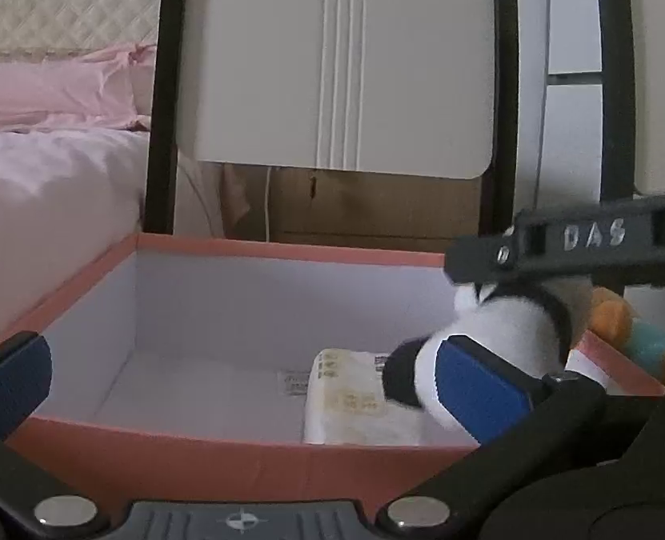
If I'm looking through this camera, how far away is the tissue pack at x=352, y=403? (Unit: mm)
285
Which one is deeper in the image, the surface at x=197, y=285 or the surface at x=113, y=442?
surface at x=197, y=285
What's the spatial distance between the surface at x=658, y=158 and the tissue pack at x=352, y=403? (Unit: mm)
466
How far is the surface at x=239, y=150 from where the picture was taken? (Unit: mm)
524
